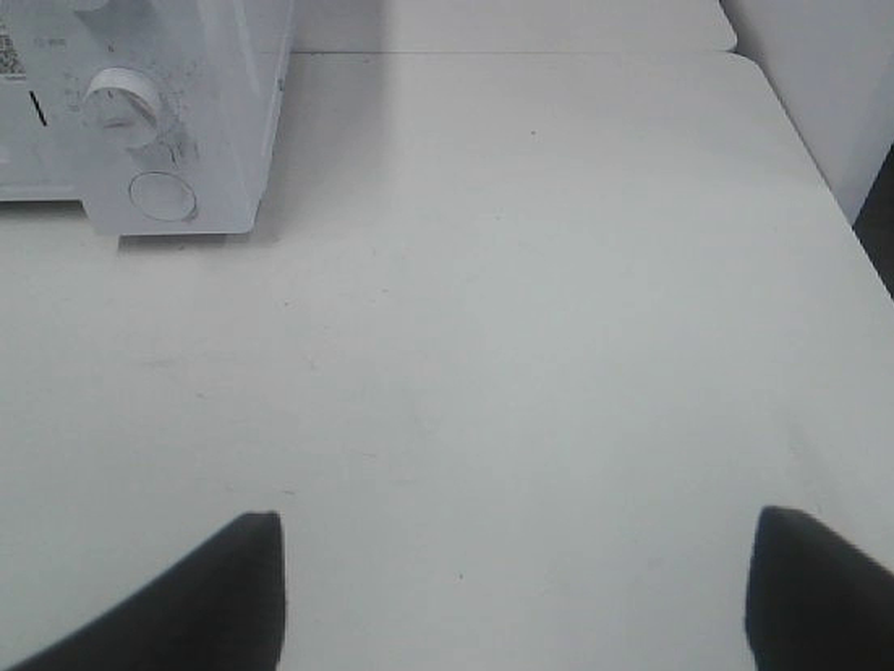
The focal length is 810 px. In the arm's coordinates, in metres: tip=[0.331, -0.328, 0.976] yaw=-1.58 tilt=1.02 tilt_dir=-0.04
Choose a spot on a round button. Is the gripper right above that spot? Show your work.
Round button: pixel (164, 195)
Where the gripper would land: below the picture
Error right in the picture ~ -0.187 m
Error up in the picture ~ 0.315 m
Picture right, in the arm's axes = (cos(yaw), sin(yaw)) = (cos(-1.58), sin(-1.58)) = (-0.009, -1.000)
Picture up, in the arm's axes = (-sin(yaw), cos(yaw)) = (1.000, -0.009)
Move = error right * picture right + error up * picture up = -0.187 * (-0.009, -1.000) + 0.315 * (1.000, -0.009) = (0.317, 0.184) m
Target = tip + move = (0.331, -0.328) + (0.317, 0.184) = (0.648, -0.144) m
Length of the move = sqrt(0.317**2 + 0.184**2) = 0.367 m
Lined up (within 0.02 m)? 0.367 >= 0.02, so no
